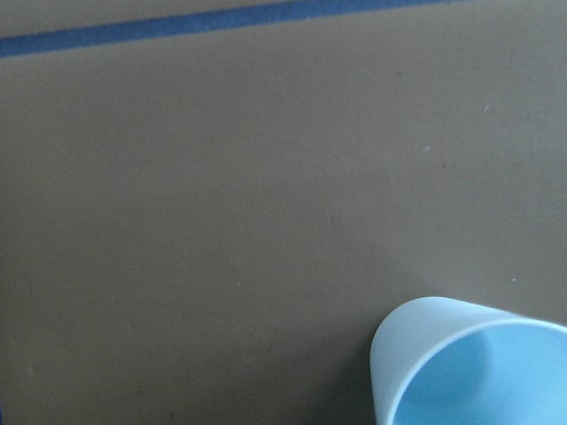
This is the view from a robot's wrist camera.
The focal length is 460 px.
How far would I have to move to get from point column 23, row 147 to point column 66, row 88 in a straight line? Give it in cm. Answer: 3.6 cm
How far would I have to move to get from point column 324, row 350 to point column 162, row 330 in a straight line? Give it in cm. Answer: 7.8 cm
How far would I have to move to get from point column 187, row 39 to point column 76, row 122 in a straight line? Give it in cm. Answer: 6.7 cm
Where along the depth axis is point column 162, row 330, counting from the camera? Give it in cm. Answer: 22.1 cm
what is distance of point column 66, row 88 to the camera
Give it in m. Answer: 0.222 m
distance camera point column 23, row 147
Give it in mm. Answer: 223 mm
